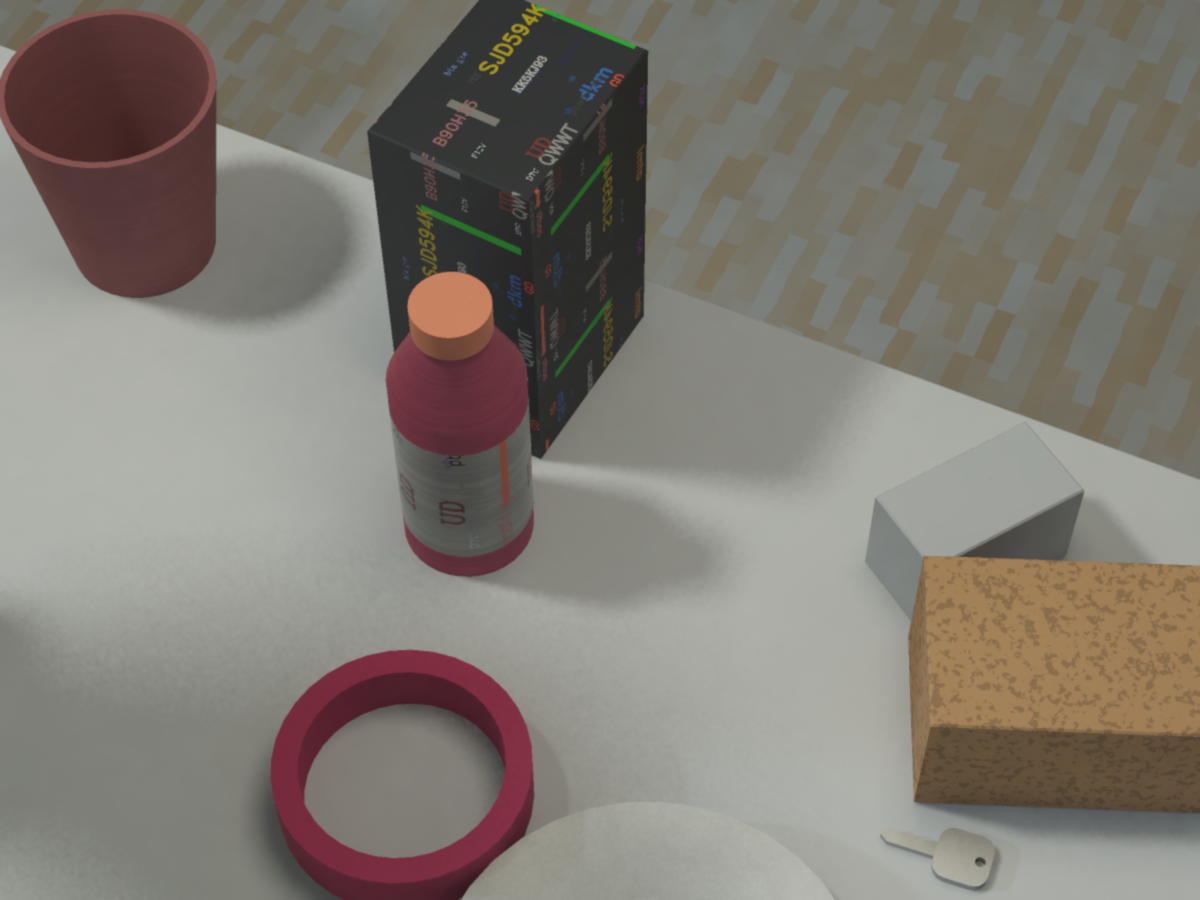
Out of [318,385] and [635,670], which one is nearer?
[635,670]

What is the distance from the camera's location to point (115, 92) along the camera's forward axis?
40.18 inches

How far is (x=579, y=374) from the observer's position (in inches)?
38.48

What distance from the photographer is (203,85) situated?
0.991 meters

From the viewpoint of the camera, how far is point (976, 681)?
0.850 meters

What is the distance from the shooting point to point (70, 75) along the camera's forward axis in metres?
1.005

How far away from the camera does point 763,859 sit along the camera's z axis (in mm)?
861

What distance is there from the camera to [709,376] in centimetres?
100.4

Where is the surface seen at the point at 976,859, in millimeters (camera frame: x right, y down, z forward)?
(137, 149, 872)

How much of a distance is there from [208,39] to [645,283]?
151.5cm

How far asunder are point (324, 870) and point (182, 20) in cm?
174.7

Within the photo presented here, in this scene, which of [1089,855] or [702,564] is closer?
[1089,855]

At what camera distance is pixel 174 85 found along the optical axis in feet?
3.320

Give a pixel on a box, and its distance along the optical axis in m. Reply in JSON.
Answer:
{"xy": [523, 191], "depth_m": 0.851}

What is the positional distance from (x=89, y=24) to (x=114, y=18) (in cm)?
1.1

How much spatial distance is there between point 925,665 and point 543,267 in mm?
202

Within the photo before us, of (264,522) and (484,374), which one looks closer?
(484,374)

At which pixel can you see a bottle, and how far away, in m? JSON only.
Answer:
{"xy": [461, 431], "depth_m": 0.868}

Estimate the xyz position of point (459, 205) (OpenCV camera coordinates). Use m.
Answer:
(-0.051, -0.089, 0.874)
